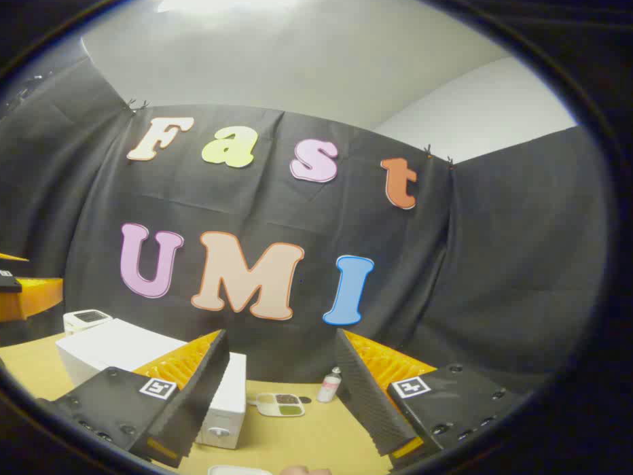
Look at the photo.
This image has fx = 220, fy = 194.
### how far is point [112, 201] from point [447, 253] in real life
roughly 146cm

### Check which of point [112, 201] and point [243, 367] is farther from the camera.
point [112, 201]

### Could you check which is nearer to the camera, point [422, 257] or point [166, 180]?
point [166, 180]

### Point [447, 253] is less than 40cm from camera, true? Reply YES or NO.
NO

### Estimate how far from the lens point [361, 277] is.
roughly 79cm

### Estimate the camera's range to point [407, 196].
roughly 90cm

